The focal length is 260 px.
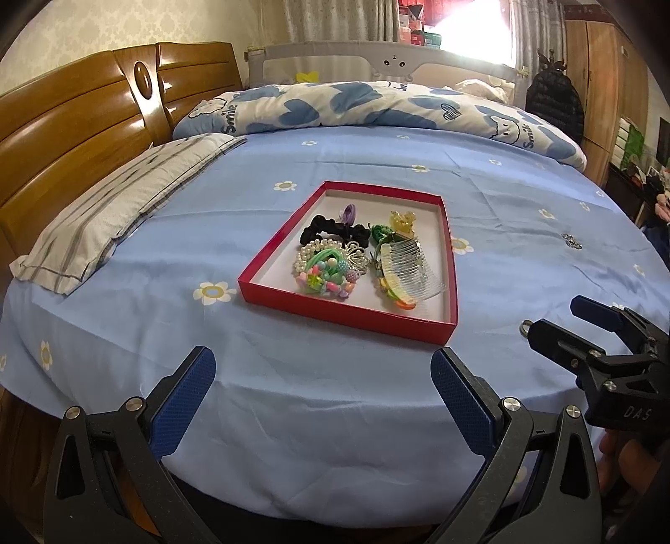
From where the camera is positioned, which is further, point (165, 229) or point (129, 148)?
point (129, 148)

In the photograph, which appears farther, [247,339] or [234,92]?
[234,92]

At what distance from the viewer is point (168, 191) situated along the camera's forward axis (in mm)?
509

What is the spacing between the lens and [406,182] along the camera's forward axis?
491mm

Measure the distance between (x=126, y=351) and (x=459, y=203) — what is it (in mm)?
560

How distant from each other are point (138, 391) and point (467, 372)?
0.844ft

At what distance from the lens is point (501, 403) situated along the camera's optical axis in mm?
62

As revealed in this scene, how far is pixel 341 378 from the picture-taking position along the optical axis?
7.61 inches

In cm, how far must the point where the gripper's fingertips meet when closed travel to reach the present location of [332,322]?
10.6

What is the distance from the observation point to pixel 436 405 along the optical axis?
0.553 ft

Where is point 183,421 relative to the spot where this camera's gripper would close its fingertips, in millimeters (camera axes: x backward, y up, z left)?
(58, -18, 50)

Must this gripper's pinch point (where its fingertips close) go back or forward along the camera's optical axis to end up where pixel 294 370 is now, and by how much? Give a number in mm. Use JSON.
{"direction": "forward", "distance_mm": 69}

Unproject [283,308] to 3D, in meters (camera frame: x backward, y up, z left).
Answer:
(-0.246, -0.031, 0.038)

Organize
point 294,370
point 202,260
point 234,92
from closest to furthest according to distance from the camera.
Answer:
point 294,370, point 202,260, point 234,92

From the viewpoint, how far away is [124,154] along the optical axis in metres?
0.664

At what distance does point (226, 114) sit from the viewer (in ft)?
2.617

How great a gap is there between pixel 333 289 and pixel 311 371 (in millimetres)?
90

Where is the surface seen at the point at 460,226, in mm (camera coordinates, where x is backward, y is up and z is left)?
(-371, 80, -222)

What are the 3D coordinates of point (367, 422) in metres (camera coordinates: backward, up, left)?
(-0.166, -0.108, -0.033)

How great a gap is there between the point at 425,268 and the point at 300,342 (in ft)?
0.538

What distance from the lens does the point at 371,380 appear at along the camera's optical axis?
191mm

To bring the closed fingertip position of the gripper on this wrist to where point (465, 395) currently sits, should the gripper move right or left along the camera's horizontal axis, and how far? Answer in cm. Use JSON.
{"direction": "right", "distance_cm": 5.1}

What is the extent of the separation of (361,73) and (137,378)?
1811 mm

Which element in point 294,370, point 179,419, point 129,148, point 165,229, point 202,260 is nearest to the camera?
point 179,419

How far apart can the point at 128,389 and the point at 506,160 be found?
3.529 ft

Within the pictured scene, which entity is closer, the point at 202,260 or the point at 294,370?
the point at 294,370

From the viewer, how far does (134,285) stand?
28.4 cm
